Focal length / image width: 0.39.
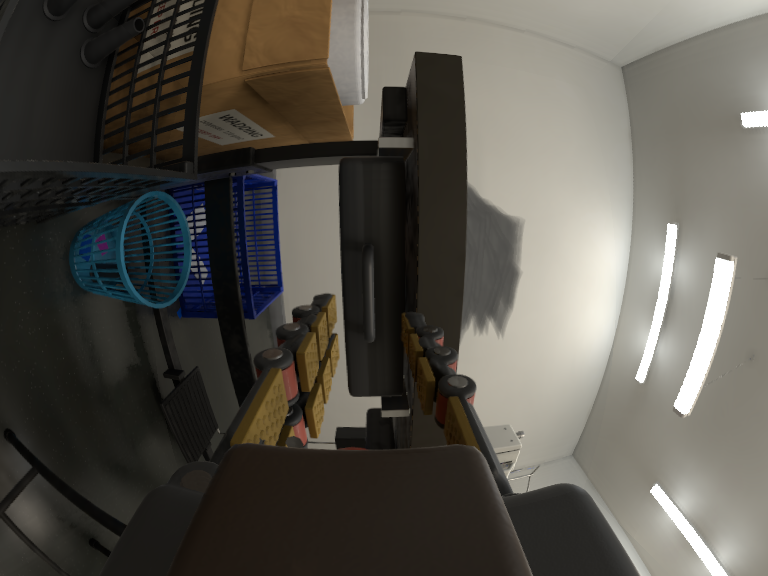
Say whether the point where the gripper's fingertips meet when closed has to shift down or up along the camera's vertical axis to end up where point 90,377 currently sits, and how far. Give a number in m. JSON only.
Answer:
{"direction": "down", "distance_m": 0.182}

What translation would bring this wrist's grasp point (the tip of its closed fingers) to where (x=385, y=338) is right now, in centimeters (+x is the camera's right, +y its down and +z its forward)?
(1.0, 2.0, 12.3)

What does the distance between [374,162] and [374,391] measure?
231 mm

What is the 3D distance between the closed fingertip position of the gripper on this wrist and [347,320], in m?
0.121

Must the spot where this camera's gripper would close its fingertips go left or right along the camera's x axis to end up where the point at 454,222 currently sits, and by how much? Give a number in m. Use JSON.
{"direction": "right", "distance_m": 0.064}

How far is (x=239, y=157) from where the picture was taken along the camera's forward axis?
44.9cm

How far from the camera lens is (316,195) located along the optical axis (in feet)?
5.369

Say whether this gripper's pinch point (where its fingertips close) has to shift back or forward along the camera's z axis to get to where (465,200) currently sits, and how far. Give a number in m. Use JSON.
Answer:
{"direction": "forward", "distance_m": 0.055}

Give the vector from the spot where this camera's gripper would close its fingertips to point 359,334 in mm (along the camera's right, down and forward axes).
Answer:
(-16, 16, 121)

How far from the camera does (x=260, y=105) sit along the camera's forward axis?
1.502 ft

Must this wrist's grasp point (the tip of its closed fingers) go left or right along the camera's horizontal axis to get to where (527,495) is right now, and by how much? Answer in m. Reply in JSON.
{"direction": "right", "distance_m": 0.035}

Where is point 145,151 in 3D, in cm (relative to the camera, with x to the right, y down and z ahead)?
(-33.5, -19.2, 28.8)

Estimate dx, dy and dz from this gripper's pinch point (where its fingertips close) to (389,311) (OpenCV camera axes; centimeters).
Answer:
(1.4, -0.7, 11.6)

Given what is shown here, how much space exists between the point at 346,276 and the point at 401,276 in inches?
2.01

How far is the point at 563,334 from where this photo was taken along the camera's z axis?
6.334 feet

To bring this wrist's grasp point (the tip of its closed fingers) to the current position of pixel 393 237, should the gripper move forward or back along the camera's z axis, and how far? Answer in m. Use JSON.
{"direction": "forward", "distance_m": 0.098}

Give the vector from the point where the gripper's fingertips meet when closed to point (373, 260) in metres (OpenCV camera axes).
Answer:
(0.000, -0.053, 0.078)

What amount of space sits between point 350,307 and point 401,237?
8.2 cm

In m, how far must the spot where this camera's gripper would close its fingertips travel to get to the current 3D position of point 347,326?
0.123

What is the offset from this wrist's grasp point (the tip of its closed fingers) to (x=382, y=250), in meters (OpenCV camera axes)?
(0.007, -0.064, 0.101)
